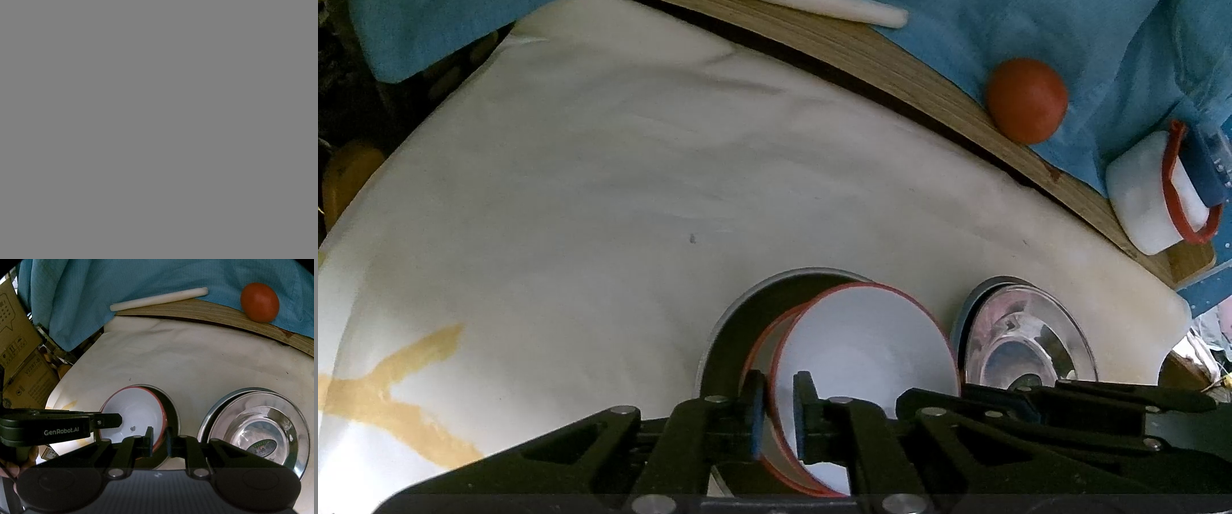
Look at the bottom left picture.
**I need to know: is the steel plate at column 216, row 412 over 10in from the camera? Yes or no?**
no

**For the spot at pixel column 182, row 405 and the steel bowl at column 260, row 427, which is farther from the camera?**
spot at pixel column 182, row 405

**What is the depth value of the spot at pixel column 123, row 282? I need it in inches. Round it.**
10

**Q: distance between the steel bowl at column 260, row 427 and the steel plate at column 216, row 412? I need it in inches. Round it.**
3

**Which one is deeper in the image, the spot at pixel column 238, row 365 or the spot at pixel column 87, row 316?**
spot at pixel column 87, row 316

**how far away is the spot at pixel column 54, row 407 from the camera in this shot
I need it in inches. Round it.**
11

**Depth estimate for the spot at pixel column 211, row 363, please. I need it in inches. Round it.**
9

